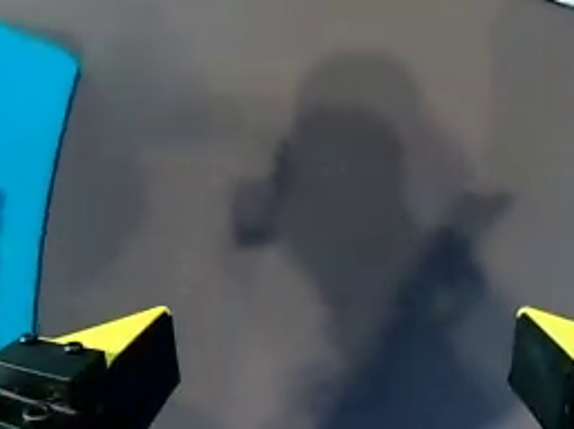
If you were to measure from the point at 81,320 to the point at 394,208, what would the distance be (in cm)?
20.9

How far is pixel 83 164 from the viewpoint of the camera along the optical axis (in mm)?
271

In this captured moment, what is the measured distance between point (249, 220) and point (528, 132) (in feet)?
0.538

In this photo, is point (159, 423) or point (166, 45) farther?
point (159, 423)

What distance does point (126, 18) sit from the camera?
0.840 feet

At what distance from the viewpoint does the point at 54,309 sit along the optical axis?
0.286 meters

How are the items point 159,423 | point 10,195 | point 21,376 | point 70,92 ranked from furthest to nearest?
point 159,423, point 70,92, point 10,195, point 21,376

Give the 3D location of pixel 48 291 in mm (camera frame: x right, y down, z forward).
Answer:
(-160, 56, 285)

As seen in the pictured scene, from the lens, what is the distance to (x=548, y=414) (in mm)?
81

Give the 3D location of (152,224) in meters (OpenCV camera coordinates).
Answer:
(-0.078, 0.007, 0.269)

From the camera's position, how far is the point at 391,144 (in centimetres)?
24.7

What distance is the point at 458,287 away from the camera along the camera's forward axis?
9.96 inches

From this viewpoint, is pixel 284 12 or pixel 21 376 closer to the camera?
pixel 21 376

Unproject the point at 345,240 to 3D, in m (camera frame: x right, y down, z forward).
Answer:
(0.031, 0.014, 0.257)

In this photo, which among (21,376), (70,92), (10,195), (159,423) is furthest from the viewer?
(159,423)

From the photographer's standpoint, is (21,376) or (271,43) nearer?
(21,376)

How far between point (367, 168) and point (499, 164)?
0.243 ft

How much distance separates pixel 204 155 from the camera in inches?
10.25

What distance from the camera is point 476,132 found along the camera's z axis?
24.0 centimetres

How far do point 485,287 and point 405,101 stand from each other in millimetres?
115

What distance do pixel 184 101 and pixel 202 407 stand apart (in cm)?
18.7

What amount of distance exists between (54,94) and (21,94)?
30mm

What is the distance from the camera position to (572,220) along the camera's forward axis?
24.0 centimetres
